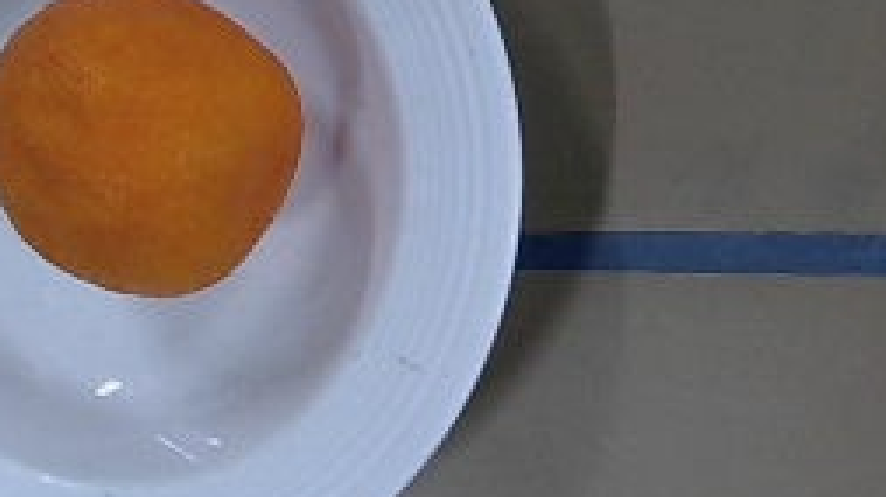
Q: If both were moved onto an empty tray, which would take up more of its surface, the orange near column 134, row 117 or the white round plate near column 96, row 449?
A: the white round plate
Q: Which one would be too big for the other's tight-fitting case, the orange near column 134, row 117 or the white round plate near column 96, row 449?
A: the white round plate
